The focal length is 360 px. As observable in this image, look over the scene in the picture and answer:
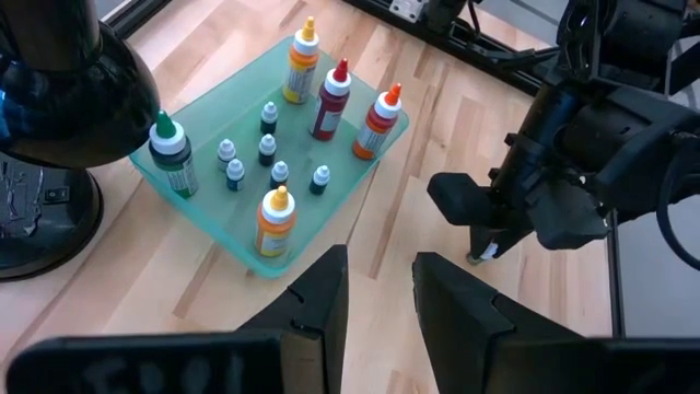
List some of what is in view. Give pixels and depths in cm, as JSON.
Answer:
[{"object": "tray", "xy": [209, 208], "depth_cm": 37.9}]

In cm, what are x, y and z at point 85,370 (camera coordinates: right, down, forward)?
(-2.7, 1.7, 3.5)

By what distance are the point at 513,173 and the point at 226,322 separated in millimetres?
308

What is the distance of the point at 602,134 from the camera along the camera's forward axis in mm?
252

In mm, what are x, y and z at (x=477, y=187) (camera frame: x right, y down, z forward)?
(122, -12, 347)

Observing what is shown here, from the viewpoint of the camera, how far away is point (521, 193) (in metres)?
0.335

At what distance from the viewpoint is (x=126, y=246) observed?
1.117 ft

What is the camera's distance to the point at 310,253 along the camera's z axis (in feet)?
1.280

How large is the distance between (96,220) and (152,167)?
0.076 metres

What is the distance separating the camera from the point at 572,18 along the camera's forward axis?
27.6 cm

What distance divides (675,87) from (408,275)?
534mm

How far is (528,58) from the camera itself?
58.9 cm

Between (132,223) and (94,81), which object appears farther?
(132,223)

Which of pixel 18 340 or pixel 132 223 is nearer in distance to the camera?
pixel 18 340

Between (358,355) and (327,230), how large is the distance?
0.137 metres

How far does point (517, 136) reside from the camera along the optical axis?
0.337 metres

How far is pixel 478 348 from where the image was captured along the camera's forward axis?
2.57 inches

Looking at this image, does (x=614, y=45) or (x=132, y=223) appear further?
(x=132, y=223)
